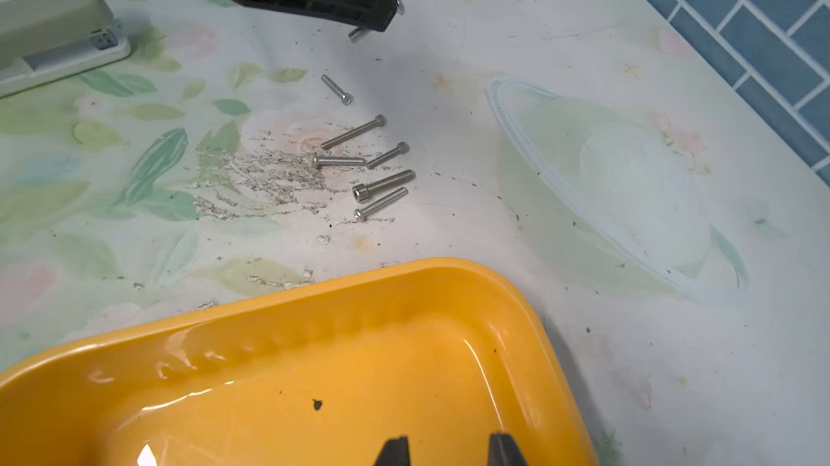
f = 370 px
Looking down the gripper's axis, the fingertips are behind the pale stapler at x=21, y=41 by 21 centimetres.
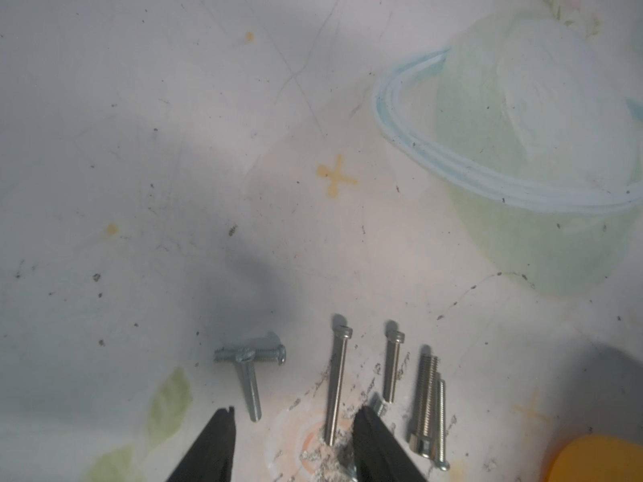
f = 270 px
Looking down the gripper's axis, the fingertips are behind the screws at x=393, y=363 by 4 centimetres.
